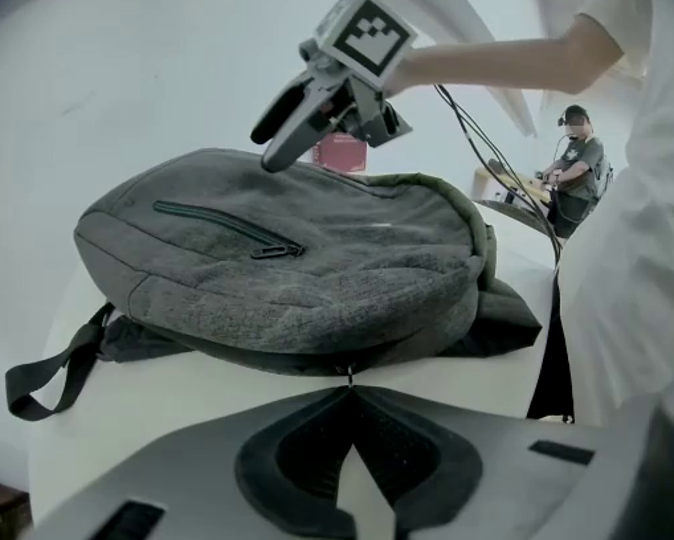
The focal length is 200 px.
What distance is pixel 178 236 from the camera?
161 mm

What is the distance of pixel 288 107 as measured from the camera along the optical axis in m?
0.214

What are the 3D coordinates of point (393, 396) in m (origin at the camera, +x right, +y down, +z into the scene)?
(0.027, 0.060, 0.082)

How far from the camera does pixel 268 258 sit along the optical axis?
0.169m

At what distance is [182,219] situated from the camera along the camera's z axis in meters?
0.170

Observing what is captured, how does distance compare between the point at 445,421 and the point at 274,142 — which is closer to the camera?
the point at 445,421

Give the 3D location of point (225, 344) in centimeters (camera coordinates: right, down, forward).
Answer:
(-7.3, 4.7, 11.6)

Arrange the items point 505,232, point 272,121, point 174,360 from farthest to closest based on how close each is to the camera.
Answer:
point 505,232 > point 272,121 > point 174,360

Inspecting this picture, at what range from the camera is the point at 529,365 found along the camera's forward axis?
0.109m

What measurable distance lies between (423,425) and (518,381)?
116 millimetres

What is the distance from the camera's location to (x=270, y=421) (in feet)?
0.200

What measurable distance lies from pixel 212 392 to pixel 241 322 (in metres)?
0.053

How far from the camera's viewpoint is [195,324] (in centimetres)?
11.9

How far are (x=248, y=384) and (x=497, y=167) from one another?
2.271 metres

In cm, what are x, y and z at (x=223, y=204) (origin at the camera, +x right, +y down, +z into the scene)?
(-11.6, -6.8, 18.9)

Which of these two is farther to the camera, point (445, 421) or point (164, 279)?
point (164, 279)

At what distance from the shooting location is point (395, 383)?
11.9cm

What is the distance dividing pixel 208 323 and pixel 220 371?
1.36 inches

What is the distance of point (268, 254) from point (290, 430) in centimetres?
14.1

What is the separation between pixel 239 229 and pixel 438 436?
0.659 ft

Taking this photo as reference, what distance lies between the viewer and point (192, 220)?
172mm

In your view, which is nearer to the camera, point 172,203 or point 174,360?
point 174,360

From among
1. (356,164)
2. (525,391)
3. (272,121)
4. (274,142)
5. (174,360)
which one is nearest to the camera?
(525,391)
